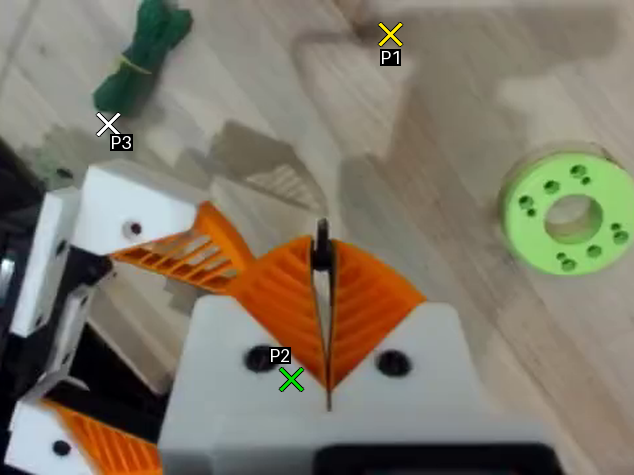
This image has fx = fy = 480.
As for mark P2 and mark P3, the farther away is mark P3.
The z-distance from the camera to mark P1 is 32.9cm.
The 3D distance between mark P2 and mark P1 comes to 26.9cm.
